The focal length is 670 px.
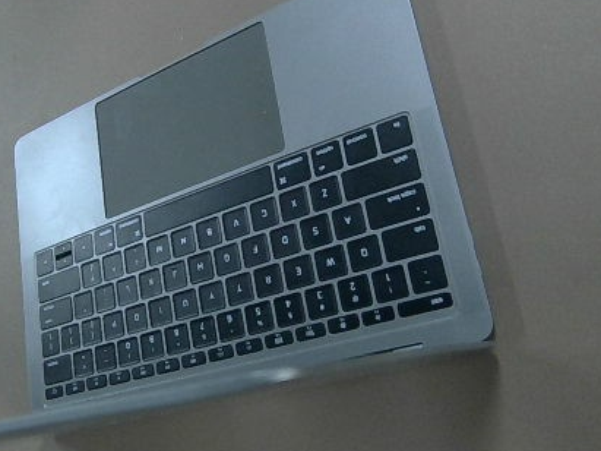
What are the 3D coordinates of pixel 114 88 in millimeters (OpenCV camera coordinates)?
(-130, -96, 467)

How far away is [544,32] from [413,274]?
0.434ft

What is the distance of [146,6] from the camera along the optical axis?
466 mm

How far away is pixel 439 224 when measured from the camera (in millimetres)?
334

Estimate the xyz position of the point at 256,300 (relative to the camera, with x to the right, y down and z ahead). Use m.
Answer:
(-0.024, 0.042, 0.372)

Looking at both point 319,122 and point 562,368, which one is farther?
point 319,122

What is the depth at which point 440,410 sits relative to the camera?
1.074ft

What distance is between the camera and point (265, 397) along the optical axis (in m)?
0.37

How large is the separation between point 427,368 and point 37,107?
350mm

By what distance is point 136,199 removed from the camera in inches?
16.78

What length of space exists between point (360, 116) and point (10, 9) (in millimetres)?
341

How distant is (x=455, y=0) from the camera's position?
362 millimetres

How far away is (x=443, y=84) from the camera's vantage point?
356 mm

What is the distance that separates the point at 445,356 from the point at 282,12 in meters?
0.22

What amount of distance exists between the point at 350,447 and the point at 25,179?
0.30m

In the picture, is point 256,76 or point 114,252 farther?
point 114,252

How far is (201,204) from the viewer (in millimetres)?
402

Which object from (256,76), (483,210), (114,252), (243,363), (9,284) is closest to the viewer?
(483,210)

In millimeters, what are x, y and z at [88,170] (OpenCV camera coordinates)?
(-145, -38, 453)

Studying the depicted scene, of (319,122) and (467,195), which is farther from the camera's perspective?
(319,122)

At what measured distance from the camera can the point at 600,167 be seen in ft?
1.04

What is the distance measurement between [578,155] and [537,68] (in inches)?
1.91

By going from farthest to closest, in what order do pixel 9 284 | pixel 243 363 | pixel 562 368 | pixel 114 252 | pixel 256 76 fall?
pixel 9 284
pixel 114 252
pixel 256 76
pixel 243 363
pixel 562 368
